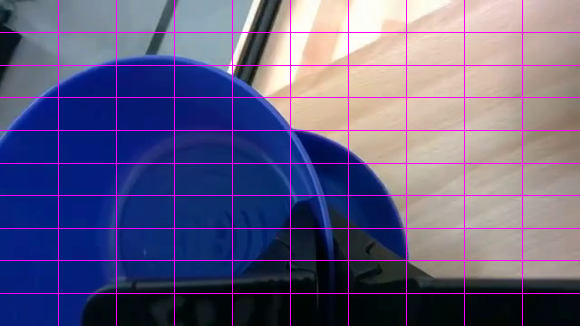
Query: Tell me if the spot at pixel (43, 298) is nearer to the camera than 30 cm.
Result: yes
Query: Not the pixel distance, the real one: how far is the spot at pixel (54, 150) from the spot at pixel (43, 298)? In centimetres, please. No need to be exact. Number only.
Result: 6
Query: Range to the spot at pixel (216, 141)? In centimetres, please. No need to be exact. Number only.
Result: 14
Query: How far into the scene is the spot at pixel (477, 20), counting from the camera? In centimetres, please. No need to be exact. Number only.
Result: 18
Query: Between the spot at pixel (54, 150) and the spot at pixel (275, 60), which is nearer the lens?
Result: spot at pixel (54, 150)
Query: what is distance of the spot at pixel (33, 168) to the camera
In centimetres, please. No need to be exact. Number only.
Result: 12
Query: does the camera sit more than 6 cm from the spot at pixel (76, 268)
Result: yes
